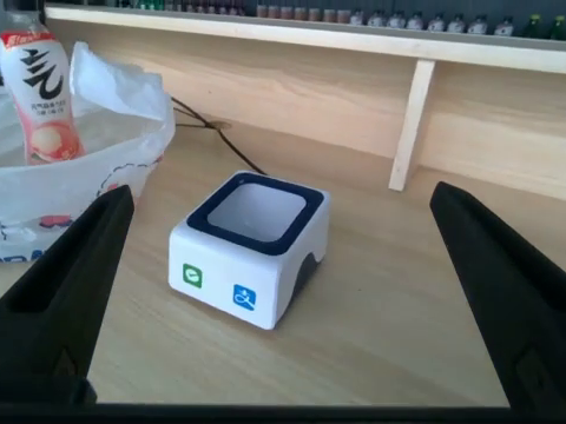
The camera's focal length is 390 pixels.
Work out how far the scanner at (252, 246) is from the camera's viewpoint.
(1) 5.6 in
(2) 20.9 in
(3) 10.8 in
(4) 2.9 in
(3) 10.8 in
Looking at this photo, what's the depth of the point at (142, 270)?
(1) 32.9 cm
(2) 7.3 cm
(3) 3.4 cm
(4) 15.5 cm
(1) 32.9 cm
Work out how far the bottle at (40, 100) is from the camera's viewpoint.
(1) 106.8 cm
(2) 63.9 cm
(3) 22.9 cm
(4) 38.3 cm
(4) 38.3 cm
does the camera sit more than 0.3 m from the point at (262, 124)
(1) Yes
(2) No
(1) Yes
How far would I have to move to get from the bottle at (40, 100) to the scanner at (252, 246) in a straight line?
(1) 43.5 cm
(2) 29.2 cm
(2) 29.2 cm
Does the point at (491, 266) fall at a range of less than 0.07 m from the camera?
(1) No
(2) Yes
(1) No
